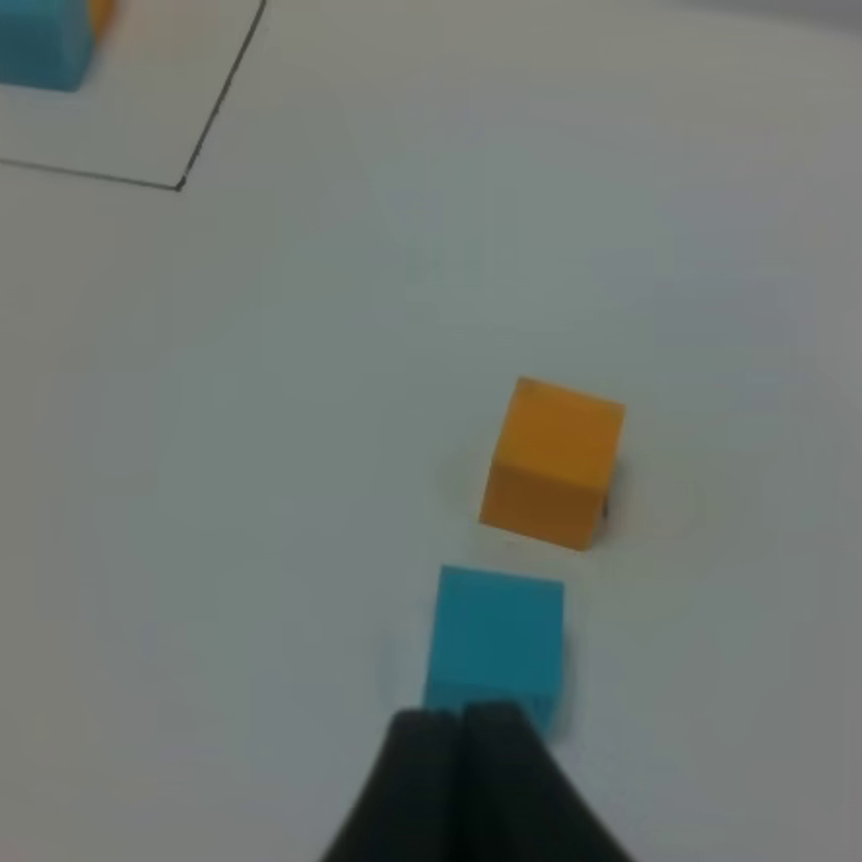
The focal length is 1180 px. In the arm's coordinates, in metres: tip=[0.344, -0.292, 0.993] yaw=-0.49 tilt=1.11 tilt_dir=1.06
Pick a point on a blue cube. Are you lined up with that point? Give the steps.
Blue cube: at (497, 639)
Where the gripper would land if lowered vertically: below the image
Gap right in the image ≈ 0.041 m
Gap up in the image ≈ 0.138 m
Image right, in the arm's axes = (cos(yaw), sin(yaw)) = (cos(-0.49), sin(-0.49)) = (0.882, -0.471)
Image up, in the arm's axes = (-sin(yaw), cos(yaw)) = (0.471, 0.882)
Move = gap right · image right + gap up · image up = 0.041 · (0.882, -0.471) + 0.138 · (0.471, 0.882) = (0.101, 0.102) m
New position = tip + move = (0.344, -0.292) + (0.101, 0.102) = (0.445, -0.190) m
Distance to move = √(0.101² + 0.102²) = 0.144 m
Lined up (within 0.02 m)? 0.144 ≥ 0.02, so no
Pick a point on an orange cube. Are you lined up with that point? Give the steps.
Orange cube: at (554, 457)
Where the gripper would land if lowered vertically: below the image
Gap right in the image ≈ 0.064 m
Gap up in the image ≈ 0.207 m
Image right, in the arm's axes = (cos(yaw), sin(yaw)) = (cos(-0.49), sin(-0.49)) = (0.882, -0.471)
Image up, in the arm's axes = (-sin(yaw), cos(yaw)) = (0.471, 0.882)
Move = gap right · image right + gap up · image up = 0.064 · (0.882, -0.471) + 0.207 · (0.471, 0.882) = (0.154, 0.152) m
New position = tip + move = (0.344, -0.292) + (0.154, 0.152) = (0.498, -0.140) m
Distance to move = √(0.154² + 0.152²) = 0.216 m
Lined up (within 0.02 m)? 0.216 ≥ 0.02, so no
